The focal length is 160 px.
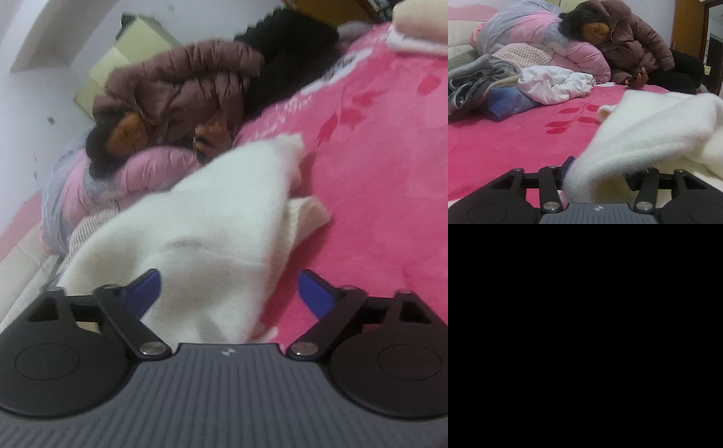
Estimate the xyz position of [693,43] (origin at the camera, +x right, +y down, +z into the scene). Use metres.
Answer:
(1.744, -1.173, 1.959)

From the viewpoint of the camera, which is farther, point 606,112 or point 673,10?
point 673,10

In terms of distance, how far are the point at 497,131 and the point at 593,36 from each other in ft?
1.995

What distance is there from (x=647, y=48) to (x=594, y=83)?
45.7 cm

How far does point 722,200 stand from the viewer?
0.142 ft

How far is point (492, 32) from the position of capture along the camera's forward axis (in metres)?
0.659

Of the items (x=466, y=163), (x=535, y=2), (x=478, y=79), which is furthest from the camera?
(x=535, y=2)

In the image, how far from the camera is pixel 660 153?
82 millimetres

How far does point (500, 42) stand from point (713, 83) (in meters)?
3.300

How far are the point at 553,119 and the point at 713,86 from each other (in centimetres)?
317.7

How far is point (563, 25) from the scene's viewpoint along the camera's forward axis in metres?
0.645

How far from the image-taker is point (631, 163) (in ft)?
0.273

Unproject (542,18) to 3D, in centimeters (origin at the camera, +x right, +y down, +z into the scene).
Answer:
(-22.7, -47.4, 67.7)

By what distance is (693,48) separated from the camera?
1.997 m

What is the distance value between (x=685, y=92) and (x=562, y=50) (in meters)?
0.675

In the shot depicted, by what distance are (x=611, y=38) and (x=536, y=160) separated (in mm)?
707

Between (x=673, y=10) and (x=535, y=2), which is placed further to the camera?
(x=673, y=10)

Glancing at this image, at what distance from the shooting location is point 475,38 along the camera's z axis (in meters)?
0.688

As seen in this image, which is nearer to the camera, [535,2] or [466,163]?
[466,163]

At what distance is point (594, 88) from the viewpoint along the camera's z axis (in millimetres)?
645

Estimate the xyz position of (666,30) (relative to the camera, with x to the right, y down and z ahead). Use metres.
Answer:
(1.253, -1.336, 2.020)

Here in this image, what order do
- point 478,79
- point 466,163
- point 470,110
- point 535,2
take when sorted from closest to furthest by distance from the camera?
point 466,163
point 470,110
point 478,79
point 535,2

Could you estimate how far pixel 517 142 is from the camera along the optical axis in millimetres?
252
